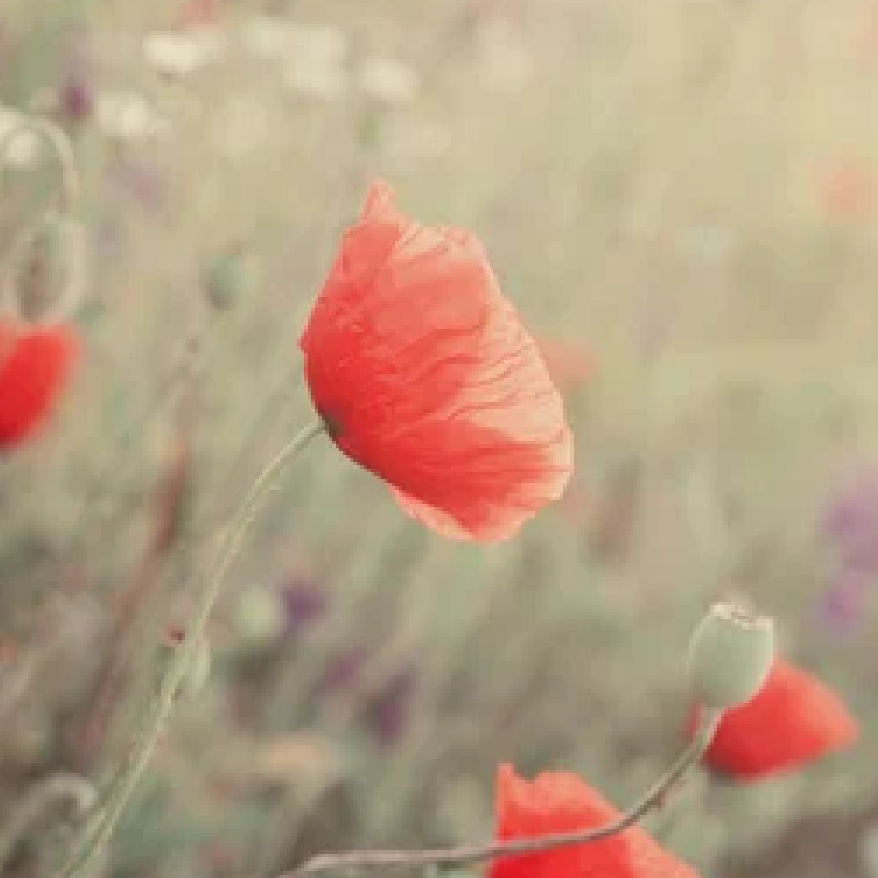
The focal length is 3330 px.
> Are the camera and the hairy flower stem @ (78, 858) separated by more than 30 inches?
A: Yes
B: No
B
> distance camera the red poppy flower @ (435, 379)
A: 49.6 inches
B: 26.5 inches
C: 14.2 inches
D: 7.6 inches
B
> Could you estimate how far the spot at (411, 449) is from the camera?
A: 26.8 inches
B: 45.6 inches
A
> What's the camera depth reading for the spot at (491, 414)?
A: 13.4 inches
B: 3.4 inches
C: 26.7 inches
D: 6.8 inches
C
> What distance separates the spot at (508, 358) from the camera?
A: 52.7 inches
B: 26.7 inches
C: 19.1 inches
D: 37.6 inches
B
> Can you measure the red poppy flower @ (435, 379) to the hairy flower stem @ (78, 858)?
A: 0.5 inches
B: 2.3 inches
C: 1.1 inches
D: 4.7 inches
D
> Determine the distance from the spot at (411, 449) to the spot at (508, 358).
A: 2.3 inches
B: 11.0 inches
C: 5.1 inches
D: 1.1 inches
D
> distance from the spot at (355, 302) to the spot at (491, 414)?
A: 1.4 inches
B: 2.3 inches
A
